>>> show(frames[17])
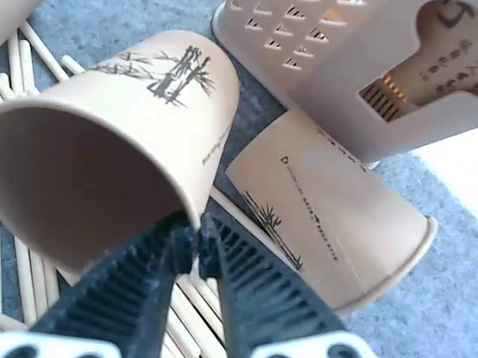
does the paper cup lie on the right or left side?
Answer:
right
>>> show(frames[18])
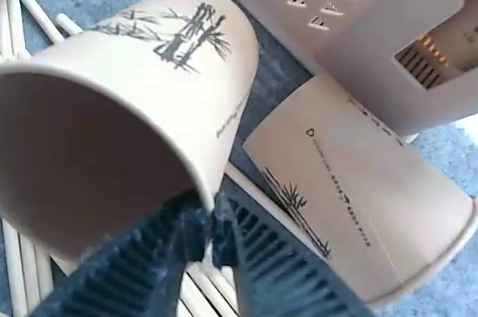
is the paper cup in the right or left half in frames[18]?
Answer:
right
